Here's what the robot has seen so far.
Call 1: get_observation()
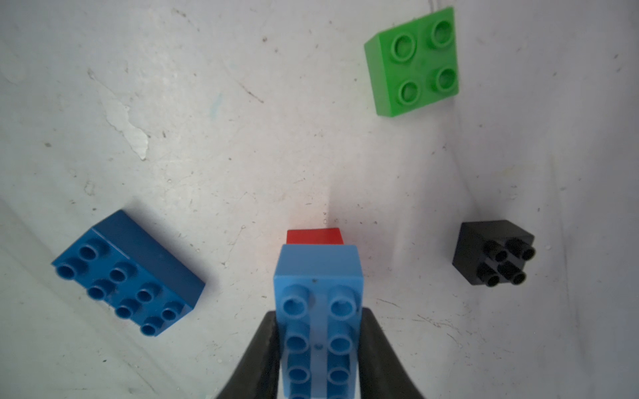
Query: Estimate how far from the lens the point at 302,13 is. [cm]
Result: 10.0
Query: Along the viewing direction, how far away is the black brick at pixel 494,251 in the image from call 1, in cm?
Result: 12.7
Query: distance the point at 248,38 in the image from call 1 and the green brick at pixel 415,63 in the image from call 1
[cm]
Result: 7.4
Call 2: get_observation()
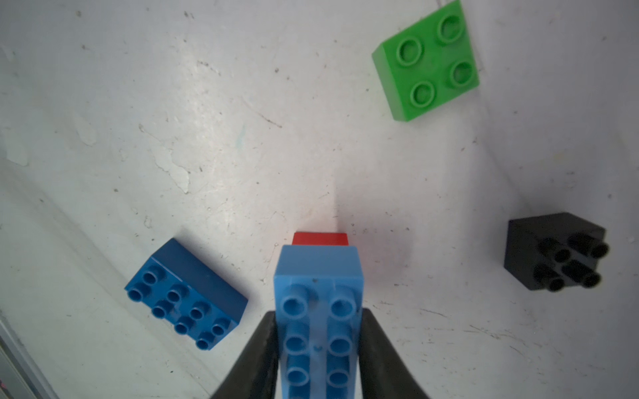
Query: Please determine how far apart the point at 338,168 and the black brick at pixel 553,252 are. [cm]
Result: 11.2
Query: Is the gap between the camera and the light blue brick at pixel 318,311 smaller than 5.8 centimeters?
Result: No.
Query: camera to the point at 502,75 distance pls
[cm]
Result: 10.6
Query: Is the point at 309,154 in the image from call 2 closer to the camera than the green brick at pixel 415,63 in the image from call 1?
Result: No.
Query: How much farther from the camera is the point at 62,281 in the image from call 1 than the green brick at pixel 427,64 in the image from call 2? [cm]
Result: 4.6
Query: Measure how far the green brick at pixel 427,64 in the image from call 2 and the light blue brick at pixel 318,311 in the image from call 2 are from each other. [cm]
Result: 9.7
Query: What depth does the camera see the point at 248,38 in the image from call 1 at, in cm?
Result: 10.1
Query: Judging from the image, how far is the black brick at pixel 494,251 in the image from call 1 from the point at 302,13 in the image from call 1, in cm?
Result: 15.2
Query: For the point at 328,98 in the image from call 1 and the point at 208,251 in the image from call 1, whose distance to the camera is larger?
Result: point at 208,251 in the image from call 1
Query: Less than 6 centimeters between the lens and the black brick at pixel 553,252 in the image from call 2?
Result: No.
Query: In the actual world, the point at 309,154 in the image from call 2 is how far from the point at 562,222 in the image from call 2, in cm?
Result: 13.8
